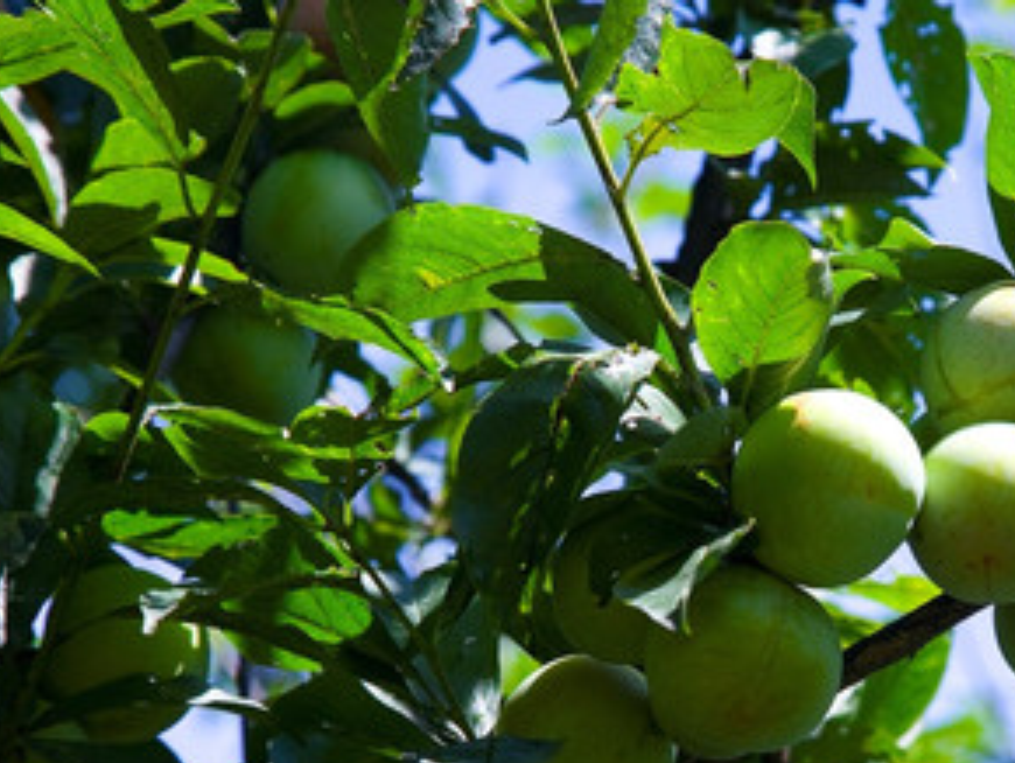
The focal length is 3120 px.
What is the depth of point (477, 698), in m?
0.655
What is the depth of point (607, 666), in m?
0.653
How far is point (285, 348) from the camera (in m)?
0.810
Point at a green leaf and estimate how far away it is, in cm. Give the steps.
Location: (495, 267)
Edge pixels: (355, 250), (649, 299)
Size in pixels = √((649 - 355)² + (299 - 250)²) = 298 px
Physical size ≈ 6.2 cm
Depth = focal length × physical size / size in pixels = 3120 × 6.2 / 298 = 64.9 cm
